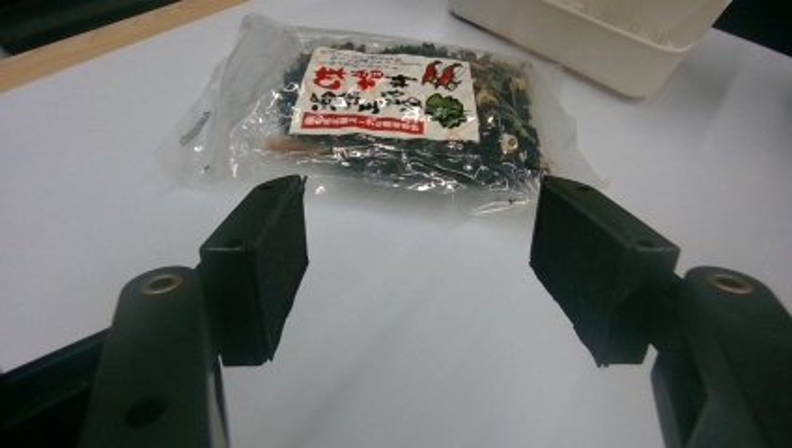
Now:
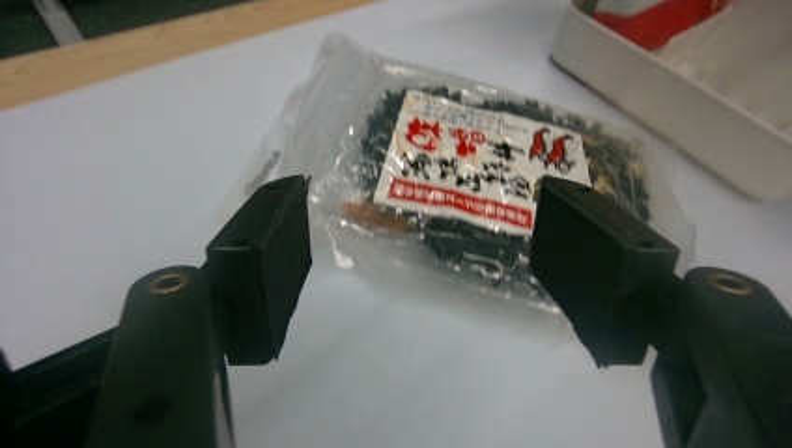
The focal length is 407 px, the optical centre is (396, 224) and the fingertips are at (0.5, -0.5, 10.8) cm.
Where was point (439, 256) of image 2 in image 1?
[353, 168]
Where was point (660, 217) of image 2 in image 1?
[540, 117]
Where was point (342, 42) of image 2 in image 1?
[258, 19]
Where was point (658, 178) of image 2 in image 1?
[541, 89]
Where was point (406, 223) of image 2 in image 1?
[319, 147]
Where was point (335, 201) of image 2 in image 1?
[256, 137]
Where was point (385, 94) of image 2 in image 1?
[298, 54]
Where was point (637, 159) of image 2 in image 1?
[521, 76]
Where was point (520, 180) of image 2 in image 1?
[412, 100]
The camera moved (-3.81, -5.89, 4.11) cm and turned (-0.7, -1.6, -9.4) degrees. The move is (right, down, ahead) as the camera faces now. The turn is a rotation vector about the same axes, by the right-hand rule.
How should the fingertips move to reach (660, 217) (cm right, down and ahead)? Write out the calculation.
Same point in image 1: (540, 117)
Lens distortion: small
Without the rotation = (540, 117) rotated by (0.7, 1.6, 9.4) degrees = (570, 137)
Shift in x = 570 − 660 = -90 px
Pixels from centre = 570 − 396 = 174 px
Depth = (focal length × move right − pixels from centre × move ahead) ÷ shift = (407 × (-3.81) − 174 × 4.11) ÷ (-90) = (-1550.67 − 715.14) ÷ (-90) = -2265.81 ÷ (-90) = 25.2 cm
Right of the camera ≈ 16.6 cm
Down from the camera ≈ -0.4 cm
From the fingertips = (right, down, depth) − fingertips = (16.6, -0.4, 25.2) − (0.5, -0.5, 10.8) = (16.1, 0.1, 14.4) cm
Between the fingers? no
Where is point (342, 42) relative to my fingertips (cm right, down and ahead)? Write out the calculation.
Same point in image 1: (258, 19)
Lens distortion: small
Without the rotation = (258, 19) rotated by (0.7, 1.6, 9.4) degrees = (305, -5)
Shift in y = -5 − 42 = -47 px
Pixels from centre = -5 − 224 = -229 px
Depth = (focal length × move down − pixels from centre × move ahead) ÷ shift = (407 × (-5.89) − (-229) × 4.11) ÷ (-47) = (-2397.23 − (-941.19)) ÷ (-47) = -1456.04 ÷ (-47) = 31.0 cm
Right of the camera = (x − centre x) × depth ÷ focal length = (342 − 396) × 31.0 ÷ 407 = -4.1 cm
Down from the camera = (y − centre y) × depth ÷ focal length = (42 − 224) × 31.0 ÷ 407 = -13.9 cm
From the fingertips = (right, down, depth) − fingertips = (-4.1, -13.9, 31.0) − (0.5, -0.5, 10.8) = (-4.6, -13.4, 20.2) cm
Between the fingers? no
